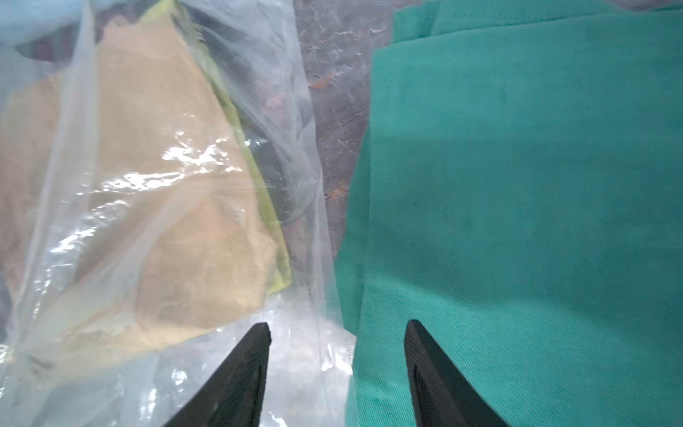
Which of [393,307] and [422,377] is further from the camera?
[393,307]

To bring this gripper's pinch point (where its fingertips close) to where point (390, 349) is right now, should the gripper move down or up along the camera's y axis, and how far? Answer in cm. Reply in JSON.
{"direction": "down", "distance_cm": 3.9}

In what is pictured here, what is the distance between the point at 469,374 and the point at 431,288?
0.167ft

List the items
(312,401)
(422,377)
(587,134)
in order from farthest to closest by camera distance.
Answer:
(312,401) > (587,134) > (422,377)

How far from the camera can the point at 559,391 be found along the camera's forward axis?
5.26 inches

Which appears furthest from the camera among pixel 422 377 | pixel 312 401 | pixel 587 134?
pixel 312 401

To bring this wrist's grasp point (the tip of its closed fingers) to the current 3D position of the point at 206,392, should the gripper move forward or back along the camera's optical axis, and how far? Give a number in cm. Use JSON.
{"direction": "back", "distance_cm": 3.2}

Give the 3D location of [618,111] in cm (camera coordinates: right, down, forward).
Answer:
(14.7, -4.6, 12.4)

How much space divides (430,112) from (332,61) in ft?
0.395

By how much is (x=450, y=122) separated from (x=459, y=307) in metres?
0.107

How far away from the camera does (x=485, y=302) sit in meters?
0.144

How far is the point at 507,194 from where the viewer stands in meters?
0.140

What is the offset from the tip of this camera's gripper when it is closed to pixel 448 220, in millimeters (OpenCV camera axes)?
(70, -43, 54)

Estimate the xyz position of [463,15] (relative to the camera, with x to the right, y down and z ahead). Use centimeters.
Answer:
(8.2, -11.5, 15.4)

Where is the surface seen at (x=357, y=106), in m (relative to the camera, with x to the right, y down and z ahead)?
(0.019, -0.083, 0.214)

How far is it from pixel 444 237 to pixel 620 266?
8.6 centimetres

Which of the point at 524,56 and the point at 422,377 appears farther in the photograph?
the point at 524,56

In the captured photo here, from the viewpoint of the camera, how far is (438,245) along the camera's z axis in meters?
0.151

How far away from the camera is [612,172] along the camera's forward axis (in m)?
0.124

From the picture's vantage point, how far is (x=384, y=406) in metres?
0.160

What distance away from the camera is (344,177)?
0.209 m

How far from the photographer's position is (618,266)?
126 millimetres

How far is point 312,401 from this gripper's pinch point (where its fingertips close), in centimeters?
14.6

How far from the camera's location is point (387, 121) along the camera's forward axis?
0.529 ft

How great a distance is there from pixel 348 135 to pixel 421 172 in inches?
3.27

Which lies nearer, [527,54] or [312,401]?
[527,54]

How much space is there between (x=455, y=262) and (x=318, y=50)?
21.2 centimetres
